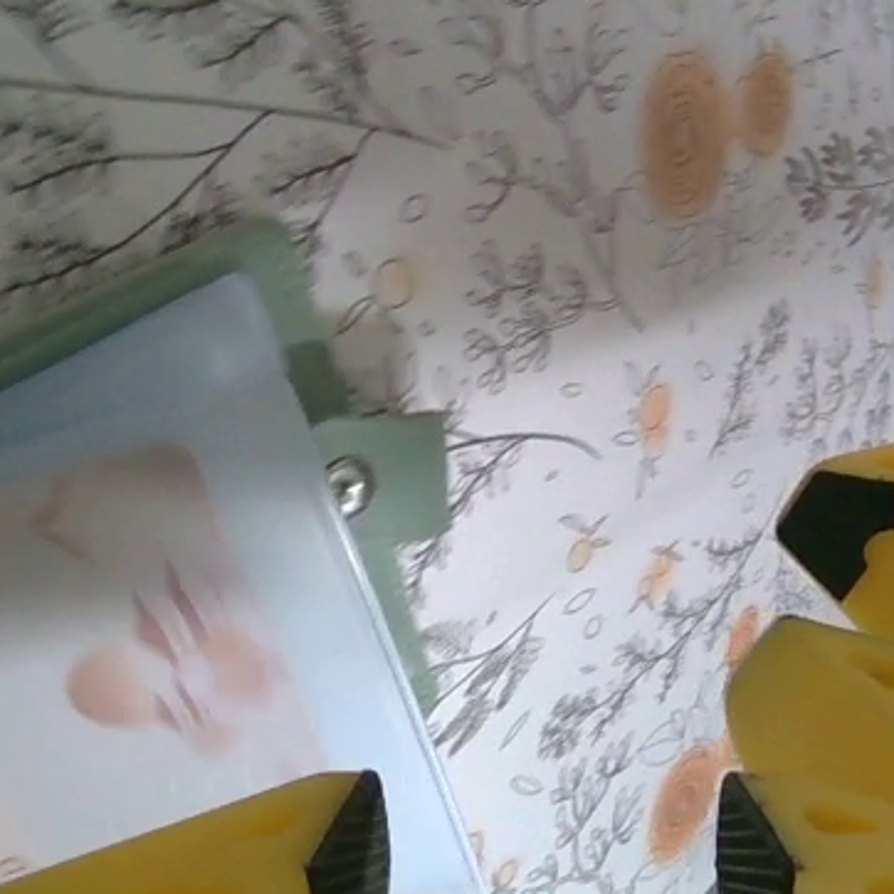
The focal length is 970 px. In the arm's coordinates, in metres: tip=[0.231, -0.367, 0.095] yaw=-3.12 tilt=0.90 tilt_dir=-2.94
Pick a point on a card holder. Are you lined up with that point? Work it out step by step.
Card holder: at (107, 564)
Where the gripper would land if lowered vertically: (142, 606)
Error right in the picture ≈ -0.005 m
Error up in the picture ≈ 0.008 m
Picture right, in the arm's axes = (cos(yaw), sin(yaw)) = (cos(-3.12), sin(-3.12)) = (-1.000, -0.022)
Picture up, in the arm's axes = (-sin(yaw), cos(yaw)) = (0.022, -1.000)
Move = error right × picture right + error up × picture up = -0.005 × (-1.000, -0.022) + 0.008 × (0.022, -1.000) = (0.005, -0.008) m
Target = tip + move = (0.231, -0.367) + (0.005, -0.008) = (0.236, -0.375) m
Distance to move = √(0.005² + (-0.008)²) = 0.009 m
Lined up (within 0.02 m)? 0.009 < 0.02, so yes
